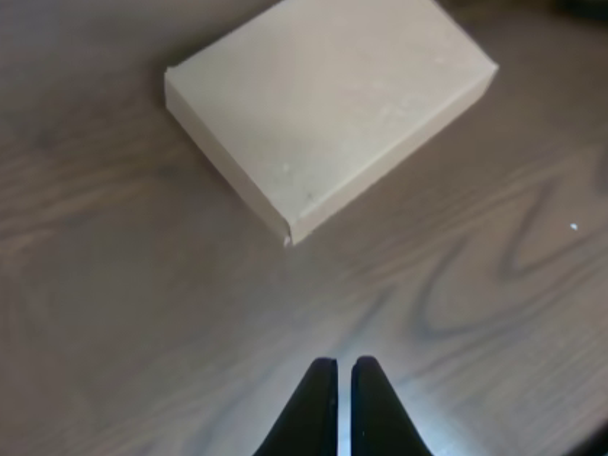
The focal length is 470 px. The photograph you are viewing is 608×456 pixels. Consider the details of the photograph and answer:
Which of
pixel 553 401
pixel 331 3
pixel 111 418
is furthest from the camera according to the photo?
pixel 553 401

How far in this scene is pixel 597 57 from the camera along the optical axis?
1.532 feet

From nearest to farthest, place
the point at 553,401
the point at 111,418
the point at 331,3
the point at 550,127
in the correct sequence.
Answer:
1. the point at 331,3
2. the point at 111,418
3. the point at 553,401
4. the point at 550,127

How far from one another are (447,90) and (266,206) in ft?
0.50

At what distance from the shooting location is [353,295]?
397 millimetres

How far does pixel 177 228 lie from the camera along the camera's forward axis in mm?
398

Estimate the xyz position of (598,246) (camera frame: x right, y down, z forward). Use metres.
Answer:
(0.278, 0.017, 0.423)

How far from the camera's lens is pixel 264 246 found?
400 millimetres

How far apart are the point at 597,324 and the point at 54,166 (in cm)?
49.0

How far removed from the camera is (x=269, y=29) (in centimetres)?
32.8

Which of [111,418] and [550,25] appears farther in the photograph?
[550,25]

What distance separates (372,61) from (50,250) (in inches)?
11.37

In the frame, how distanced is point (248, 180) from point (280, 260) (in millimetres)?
106

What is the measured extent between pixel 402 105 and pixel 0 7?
1.204 ft

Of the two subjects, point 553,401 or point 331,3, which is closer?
point 331,3

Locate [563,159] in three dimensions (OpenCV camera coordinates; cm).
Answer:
(25.4, -6.7, 43.9)

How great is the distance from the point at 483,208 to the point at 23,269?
1.273 feet

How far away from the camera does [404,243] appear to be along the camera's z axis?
1.344 ft

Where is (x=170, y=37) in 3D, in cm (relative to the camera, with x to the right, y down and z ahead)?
(-12.1, -17.4, 43.4)

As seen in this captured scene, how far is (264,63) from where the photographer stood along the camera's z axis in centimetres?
32.2

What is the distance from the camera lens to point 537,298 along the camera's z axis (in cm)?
40.8

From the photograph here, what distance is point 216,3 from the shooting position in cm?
44.5
